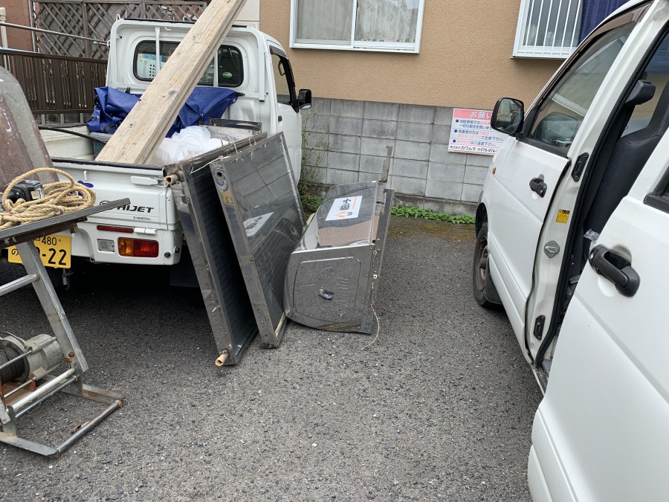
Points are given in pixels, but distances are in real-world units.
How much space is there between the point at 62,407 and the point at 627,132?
3049 millimetres

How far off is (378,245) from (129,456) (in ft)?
5.89

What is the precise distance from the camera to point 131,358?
3025 millimetres

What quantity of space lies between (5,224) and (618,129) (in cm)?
256

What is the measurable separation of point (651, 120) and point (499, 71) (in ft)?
14.9

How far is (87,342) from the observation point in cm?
316

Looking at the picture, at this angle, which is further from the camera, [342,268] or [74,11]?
[74,11]

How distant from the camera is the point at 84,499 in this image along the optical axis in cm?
200

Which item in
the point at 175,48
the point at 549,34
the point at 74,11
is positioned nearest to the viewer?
the point at 175,48

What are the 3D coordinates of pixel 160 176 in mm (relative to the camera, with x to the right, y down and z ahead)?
(-947, -404, 2740)

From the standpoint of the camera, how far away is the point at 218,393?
2.74 meters

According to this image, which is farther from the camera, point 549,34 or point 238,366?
point 549,34

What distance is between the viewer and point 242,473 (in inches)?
86.4

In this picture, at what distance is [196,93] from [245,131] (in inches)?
23.3

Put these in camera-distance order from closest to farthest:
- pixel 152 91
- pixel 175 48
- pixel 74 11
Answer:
pixel 152 91 < pixel 175 48 < pixel 74 11

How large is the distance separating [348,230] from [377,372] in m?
0.97

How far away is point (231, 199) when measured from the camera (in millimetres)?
2828

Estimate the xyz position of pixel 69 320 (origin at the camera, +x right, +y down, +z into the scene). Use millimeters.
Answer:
(-1809, 477, 3441)

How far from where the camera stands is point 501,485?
2205 millimetres

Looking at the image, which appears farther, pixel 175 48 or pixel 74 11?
pixel 74 11

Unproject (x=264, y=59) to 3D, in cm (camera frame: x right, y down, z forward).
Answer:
(-63, -173, 458)

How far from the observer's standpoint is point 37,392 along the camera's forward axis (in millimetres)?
2264

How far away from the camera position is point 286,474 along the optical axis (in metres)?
2.20
